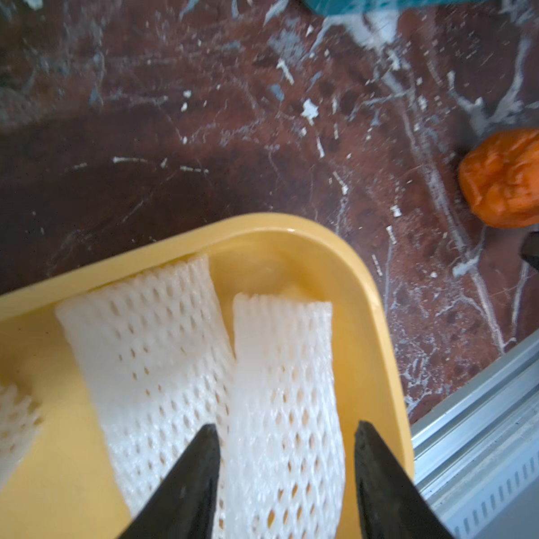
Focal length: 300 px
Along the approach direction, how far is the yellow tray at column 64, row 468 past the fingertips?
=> Approx. 2.6 cm
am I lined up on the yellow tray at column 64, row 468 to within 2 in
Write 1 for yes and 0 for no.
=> 0
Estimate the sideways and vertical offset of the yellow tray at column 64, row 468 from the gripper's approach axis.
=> Left by 10.6 cm and down by 5.8 cm
